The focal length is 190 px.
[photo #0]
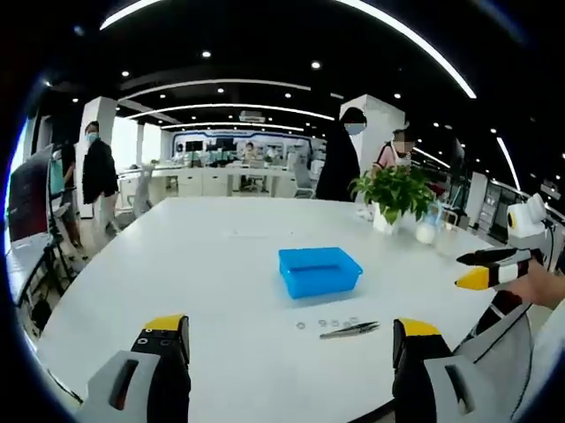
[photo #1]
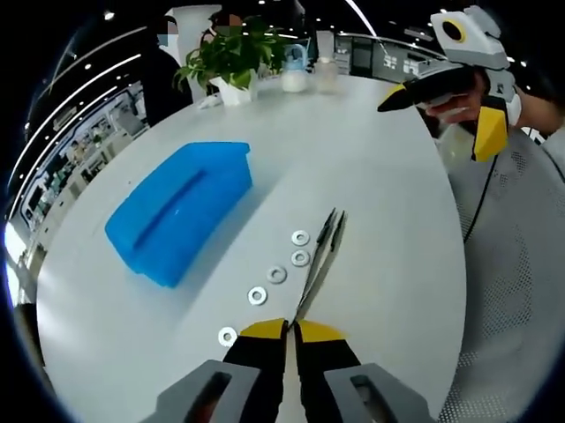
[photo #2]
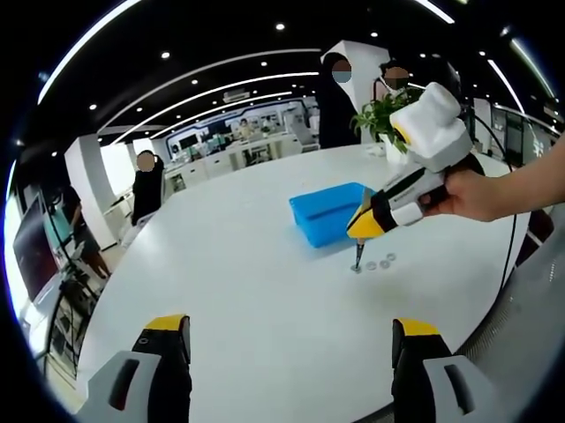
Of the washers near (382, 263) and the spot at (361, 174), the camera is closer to the washers near (382, 263).
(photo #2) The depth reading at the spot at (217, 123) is 4.4 m.
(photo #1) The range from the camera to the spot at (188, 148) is 0.2 m.
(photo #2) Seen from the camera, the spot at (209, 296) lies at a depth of 0.3 m.
